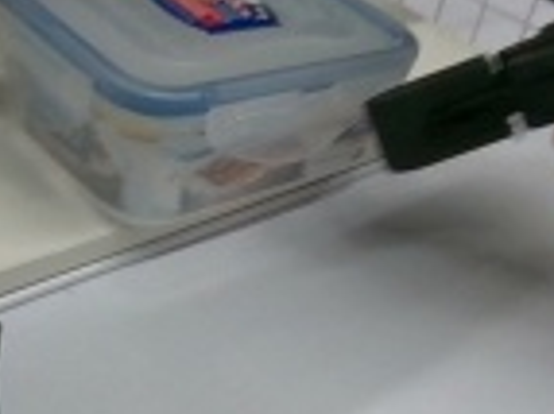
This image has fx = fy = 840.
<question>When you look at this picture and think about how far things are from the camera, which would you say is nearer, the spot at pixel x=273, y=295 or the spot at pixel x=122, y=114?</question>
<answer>the spot at pixel x=122, y=114</answer>
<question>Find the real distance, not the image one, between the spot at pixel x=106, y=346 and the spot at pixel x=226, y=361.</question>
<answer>34 mm</answer>
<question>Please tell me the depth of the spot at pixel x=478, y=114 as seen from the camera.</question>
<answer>245 mm</answer>
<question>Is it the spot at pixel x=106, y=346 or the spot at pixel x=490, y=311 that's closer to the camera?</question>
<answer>the spot at pixel x=106, y=346</answer>
